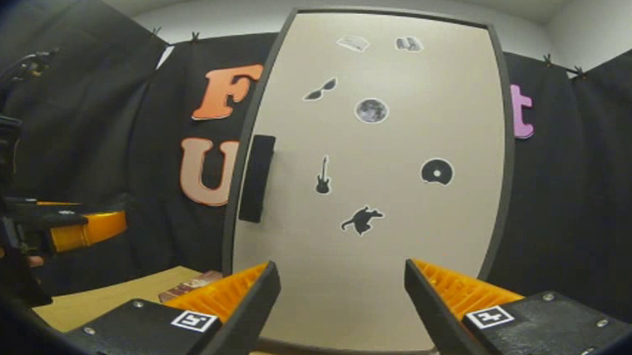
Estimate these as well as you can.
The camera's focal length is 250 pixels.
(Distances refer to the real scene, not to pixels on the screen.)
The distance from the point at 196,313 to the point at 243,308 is 2.4cm.
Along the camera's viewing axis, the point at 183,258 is 98.2cm out.
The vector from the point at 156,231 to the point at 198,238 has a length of 24.3cm.
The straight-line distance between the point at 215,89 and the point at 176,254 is 84.2cm.
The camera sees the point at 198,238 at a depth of 97.0cm.
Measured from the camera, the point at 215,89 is 83.0cm away.
